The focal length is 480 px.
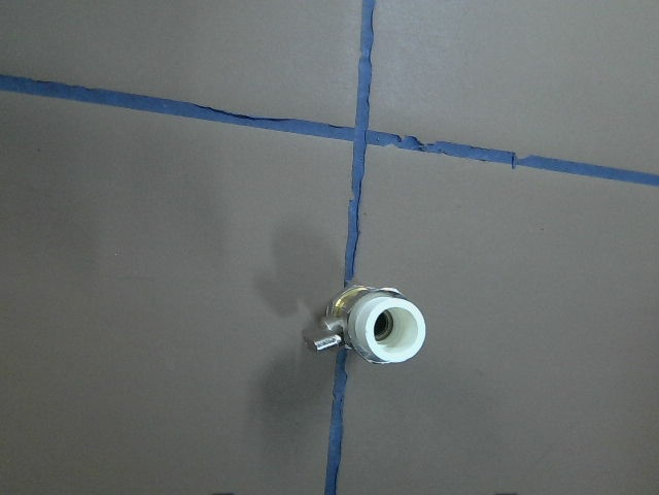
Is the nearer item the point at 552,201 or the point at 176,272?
the point at 176,272

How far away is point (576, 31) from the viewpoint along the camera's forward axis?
0.392 metres

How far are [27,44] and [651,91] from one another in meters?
0.477

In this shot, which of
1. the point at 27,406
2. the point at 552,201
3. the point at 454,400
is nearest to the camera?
the point at 27,406

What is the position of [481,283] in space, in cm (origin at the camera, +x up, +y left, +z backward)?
(-2.5, -11.5, -36.3)

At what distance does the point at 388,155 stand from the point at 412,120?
3.3 cm

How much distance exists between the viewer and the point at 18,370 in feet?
0.950

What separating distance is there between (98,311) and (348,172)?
18.9 centimetres

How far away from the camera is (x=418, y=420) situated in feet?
1.136

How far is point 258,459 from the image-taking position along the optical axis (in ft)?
1.048

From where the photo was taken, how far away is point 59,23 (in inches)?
11.95

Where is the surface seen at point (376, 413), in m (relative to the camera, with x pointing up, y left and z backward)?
(-0.115, -0.033, -0.339)

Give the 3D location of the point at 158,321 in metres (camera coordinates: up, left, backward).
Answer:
(-0.046, 0.111, -0.309)

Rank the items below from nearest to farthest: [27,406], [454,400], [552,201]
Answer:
1. [27,406]
2. [454,400]
3. [552,201]

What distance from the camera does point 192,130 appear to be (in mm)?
319

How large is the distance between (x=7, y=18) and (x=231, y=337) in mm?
245

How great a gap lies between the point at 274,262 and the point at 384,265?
3.13 inches

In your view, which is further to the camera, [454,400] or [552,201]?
[552,201]

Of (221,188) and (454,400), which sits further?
(454,400)

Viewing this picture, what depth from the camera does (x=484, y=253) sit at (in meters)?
0.364

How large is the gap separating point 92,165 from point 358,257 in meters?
0.185

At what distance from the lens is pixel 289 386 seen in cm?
32.6

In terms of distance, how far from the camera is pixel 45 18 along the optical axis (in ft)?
0.990
